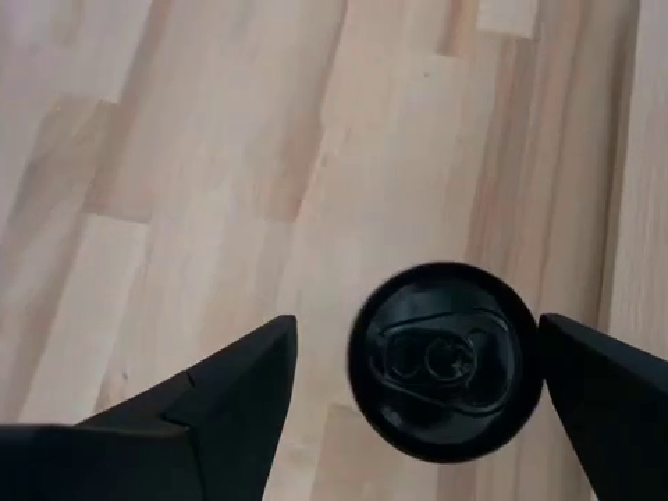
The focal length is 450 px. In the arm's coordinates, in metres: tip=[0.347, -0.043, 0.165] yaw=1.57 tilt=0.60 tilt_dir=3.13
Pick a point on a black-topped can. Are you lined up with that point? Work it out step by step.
Black-topped can: pixel (446, 358)
Going straight down, the gripper lands at: (420, 331)
Gap right in the image ≈ 0.007 m
Gap up in the image ≈ -0.007 m
Image right, in the arm's axes = (cos(yaw), sin(yaw)) = (cos(1.57), sin(1.57)) = (0.001, 1.000)
Image up, in the arm's axes = (-sin(yaw), cos(yaw)) = (-1.000, 0.001)
Move = gap right × image right + gap up × image up = 0.007 × (0.001, 1.000) + (-0.007) × (-1.000, 0.001) = (0.007, 0.007) m
Goal = tip + move = (0.347, -0.043) + (0.007, 0.007) = (0.354, -0.036) m
Length of the move = √(0.007² + 0.007²) = 0.010 m
Lined up (within 0.02 m)? 0.010 < 0.02, so yes
